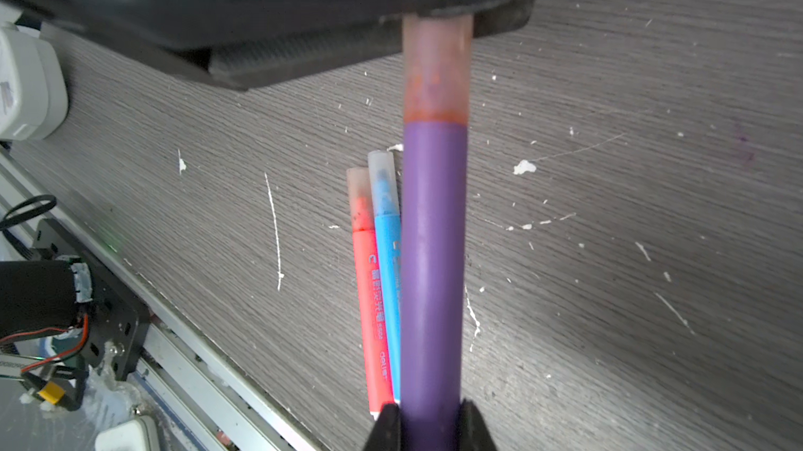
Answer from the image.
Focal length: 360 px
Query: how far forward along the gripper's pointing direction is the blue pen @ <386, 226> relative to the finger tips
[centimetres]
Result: That'd be 11.4 cm.
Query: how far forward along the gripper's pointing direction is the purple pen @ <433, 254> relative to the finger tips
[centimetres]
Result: That'd be 0.6 cm.
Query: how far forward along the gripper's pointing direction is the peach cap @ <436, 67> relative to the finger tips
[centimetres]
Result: That'd be 2.0 cm.
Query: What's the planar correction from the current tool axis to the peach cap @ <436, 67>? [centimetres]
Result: The in-plane displacement from the gripper axis to the peach cap @ <436, 67> amounts to 0.2 cm to the right and 8.0 cm up.
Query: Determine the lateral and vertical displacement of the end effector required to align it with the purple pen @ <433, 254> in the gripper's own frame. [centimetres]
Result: It's 0.1 cm to the right and 4.5 cm up.
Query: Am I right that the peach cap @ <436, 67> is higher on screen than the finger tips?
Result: Yes.
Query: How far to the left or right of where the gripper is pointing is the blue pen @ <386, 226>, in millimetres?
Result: 24 mm to the left.
